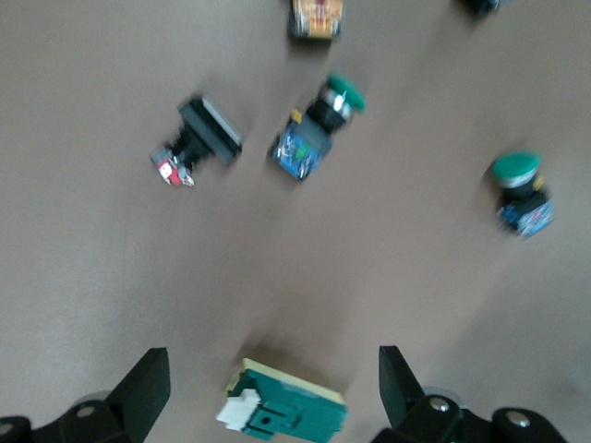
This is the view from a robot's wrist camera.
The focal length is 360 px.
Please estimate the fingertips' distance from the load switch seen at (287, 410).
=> Roughly 18.9 cm.
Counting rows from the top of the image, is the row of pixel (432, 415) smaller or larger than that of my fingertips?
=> Larger.
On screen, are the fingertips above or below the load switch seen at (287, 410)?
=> Above.
